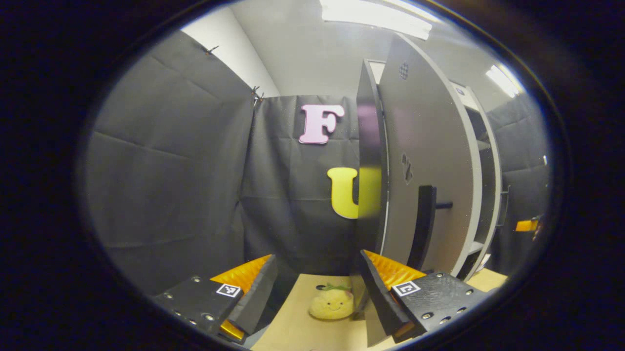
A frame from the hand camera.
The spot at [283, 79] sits 82.8 inches from the camera.
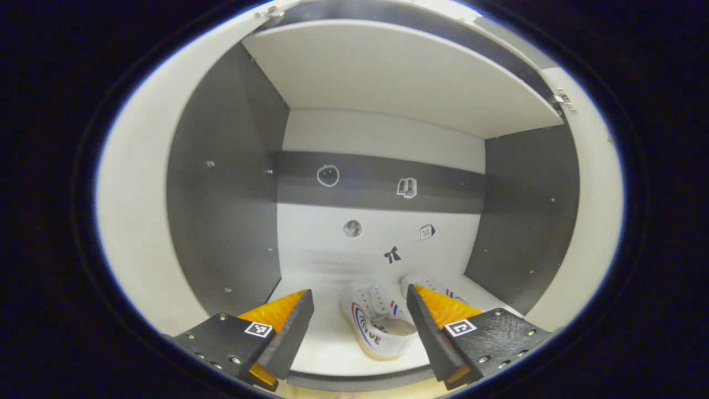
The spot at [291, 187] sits 13.5 inches from the camera.
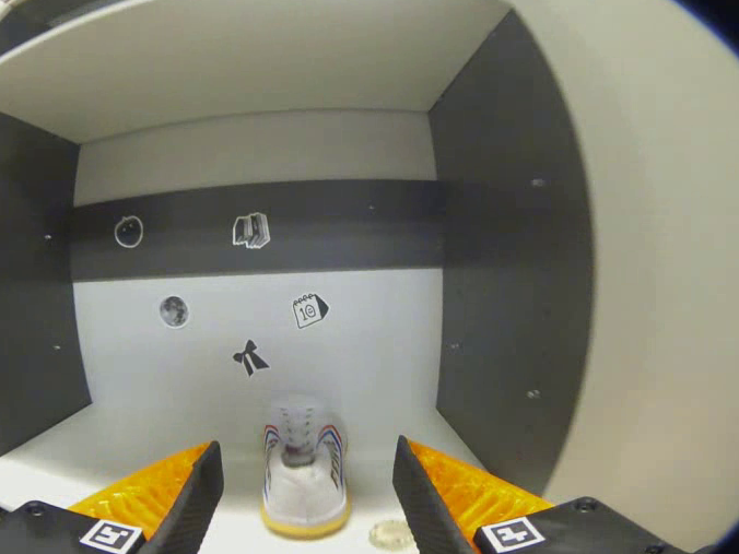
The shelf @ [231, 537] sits 6.3 inches from the camera.
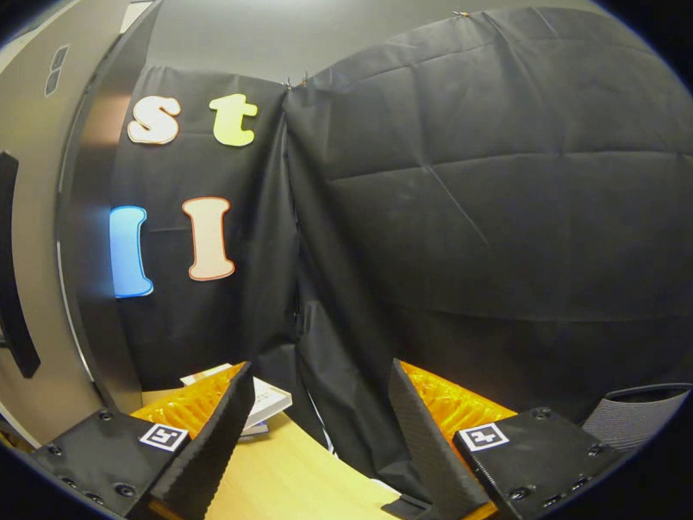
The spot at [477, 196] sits 20.1 inches from the camera.
